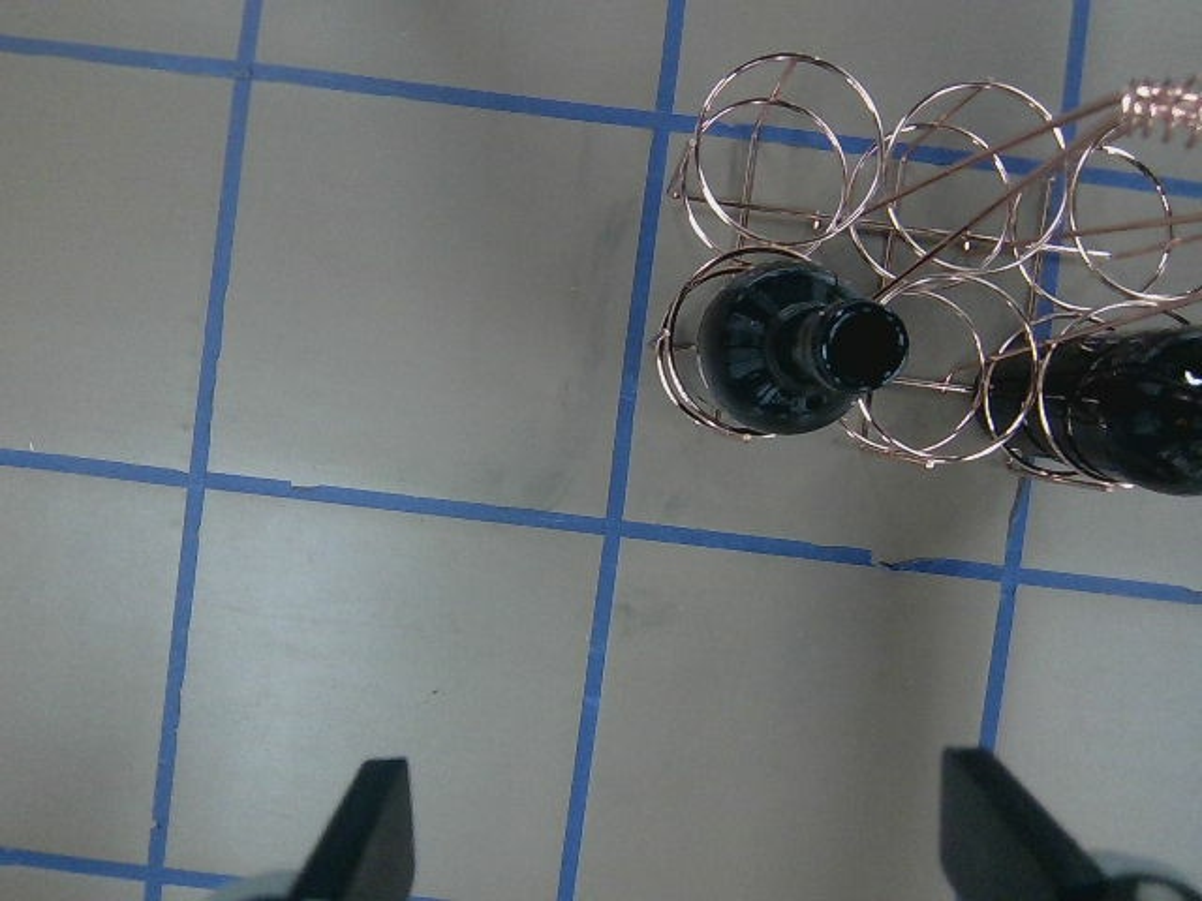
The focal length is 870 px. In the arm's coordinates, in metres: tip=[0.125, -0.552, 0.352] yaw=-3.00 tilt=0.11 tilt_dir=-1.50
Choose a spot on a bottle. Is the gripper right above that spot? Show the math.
Bottle: pixel (791, 346)
Spot straight below the gripper: (624, 560)
Offset right in the picture: about 0.056 m
Offset up in the picture: about 0.098 m
Picture right, in the arm's axes = (cos(yaw), sin(yaw)) = (cos(-3.00), sin(-3.00)) = (-0.990, -0.141)
Picture up, in the arm's axes = (-sin(yaw), cos(yaw)) = (0.141, -0.990)
Move = offset right * picture right + offset up * picture up = 0.056 * (-0.990, -0.141) + 0.098 * (0.141, -0.990) = (-0.042, -0.105) m
Target = tip + move = (0.125, -0.552) + (-0.042, -0.105) = (0.083, -0.657) m
Length of the move = sqrt((-0.042)^2 + (-0.105)^2) = 0.113 m
Lined up (within 0.02 m)? 0.113 >= 0.02, so no
